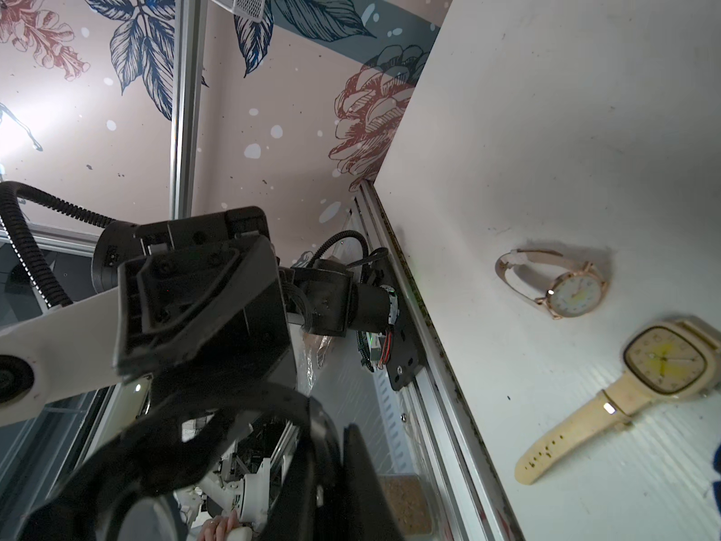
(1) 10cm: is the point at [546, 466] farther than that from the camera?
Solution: yes
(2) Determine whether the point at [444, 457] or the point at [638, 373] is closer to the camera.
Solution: the point at [638, 373]
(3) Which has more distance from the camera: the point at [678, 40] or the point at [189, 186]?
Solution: the point at [189, 186]
